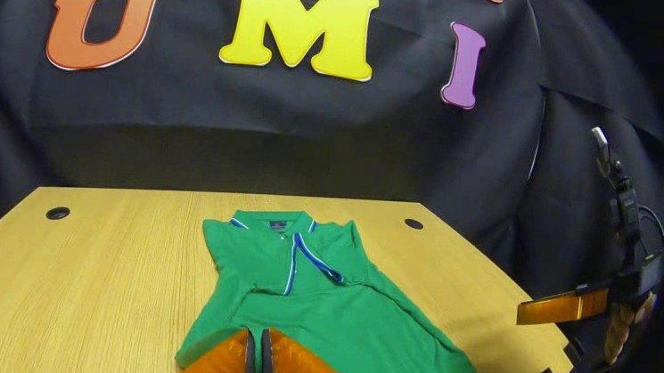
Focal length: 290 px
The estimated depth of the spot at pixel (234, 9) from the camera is 48.3 cm.
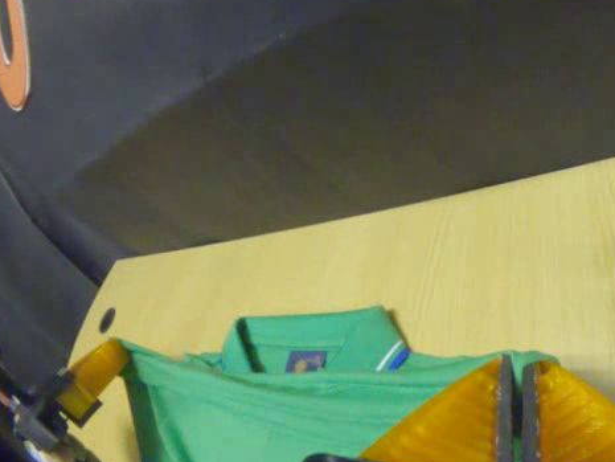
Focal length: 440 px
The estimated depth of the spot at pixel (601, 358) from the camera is 16.2 cm.
